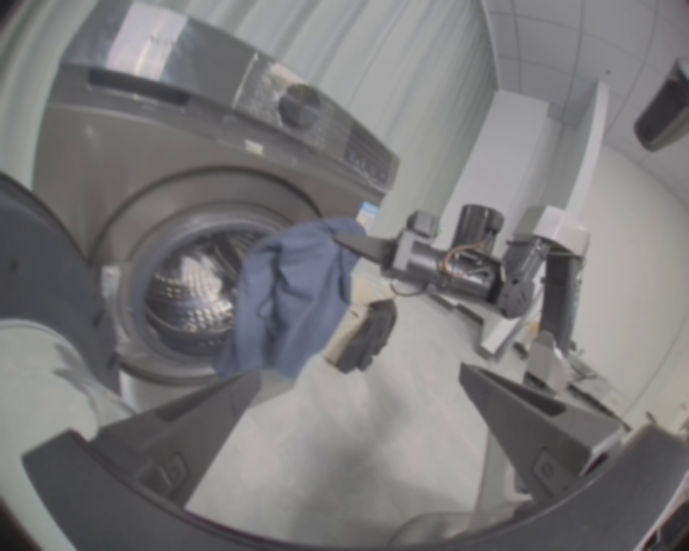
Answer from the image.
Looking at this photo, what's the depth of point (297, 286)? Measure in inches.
9.2 in.
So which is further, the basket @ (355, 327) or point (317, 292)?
The basket @ (355, 327).
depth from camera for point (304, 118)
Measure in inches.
9.2 in.
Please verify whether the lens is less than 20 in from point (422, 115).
Nope.
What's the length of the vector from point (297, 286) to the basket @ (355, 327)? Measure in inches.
25.3 in.
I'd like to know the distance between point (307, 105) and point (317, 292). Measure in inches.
9.7 in.
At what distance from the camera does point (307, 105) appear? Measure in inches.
9.0 in.
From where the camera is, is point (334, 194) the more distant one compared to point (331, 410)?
Nope.
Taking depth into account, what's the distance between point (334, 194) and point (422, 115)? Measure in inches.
51.6 in.
